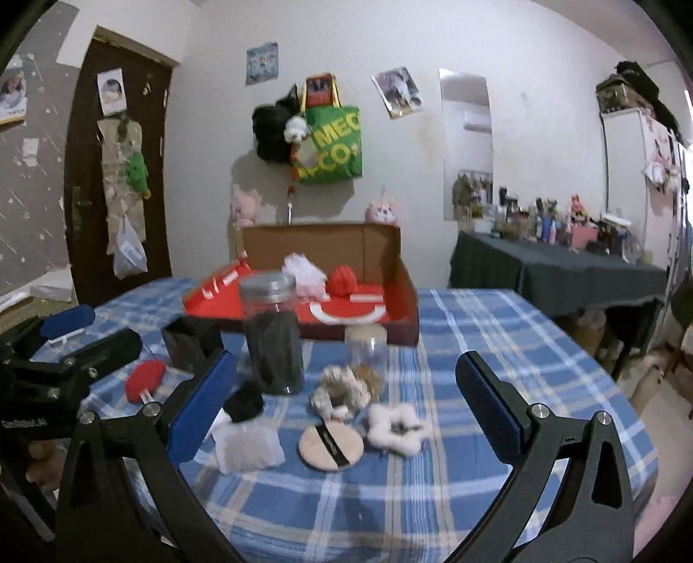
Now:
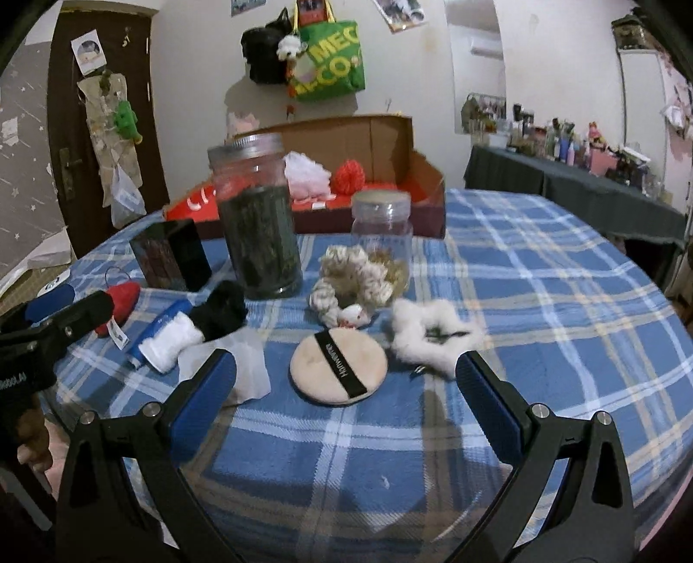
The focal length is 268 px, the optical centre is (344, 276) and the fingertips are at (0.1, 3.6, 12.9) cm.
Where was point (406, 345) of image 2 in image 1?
[376, 436]
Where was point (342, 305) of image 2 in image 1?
[334, 404]
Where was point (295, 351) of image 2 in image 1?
[301, 436]
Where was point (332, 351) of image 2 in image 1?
[327, 437]
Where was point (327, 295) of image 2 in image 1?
[324, 398]
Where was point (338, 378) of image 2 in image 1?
[331, 455]
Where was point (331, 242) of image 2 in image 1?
[328, 357]
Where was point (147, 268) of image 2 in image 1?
[174, 352]
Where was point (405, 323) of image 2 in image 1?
[377, 421]
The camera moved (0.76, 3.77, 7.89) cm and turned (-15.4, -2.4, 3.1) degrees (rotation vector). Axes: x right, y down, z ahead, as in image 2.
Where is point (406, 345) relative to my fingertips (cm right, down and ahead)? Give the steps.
In image 1: (376, 436)
Lens distortion: too large to triangulate
Depth ≈ 14.3 cm
Right of the camera ≈ 3.5 cm
Down from the camera ≈ 3.9 cm
Offset = (right, down, depth) − fingertips = (3.5, 3.9, 14.3) − (0.1, 3.6, 12.9) = (3.4, 0.3, 1.4) cm
Between the fingers? maybe
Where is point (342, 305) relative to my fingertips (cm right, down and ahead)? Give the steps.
In image 1: (334, 404)
Lens distortion: too large to triangulate
Depth ≈ 18.2 cm
Right of the camera = (x − centre x) × depth / focal length = (342 − 344) × 18.2 / 268 = -0.1 cm
Down from the camera = (y − centre y) × depth / focal length = (305 − 276) × 18.2 / 268 = 2.0 cm
Offset = (right, down, depth) − fingertips = (-0.1, 2.0, 18.2) − (0.1, 3.6, 12.9) = (-0.2, -1.6, 5.3) cm
Between the fingers? no
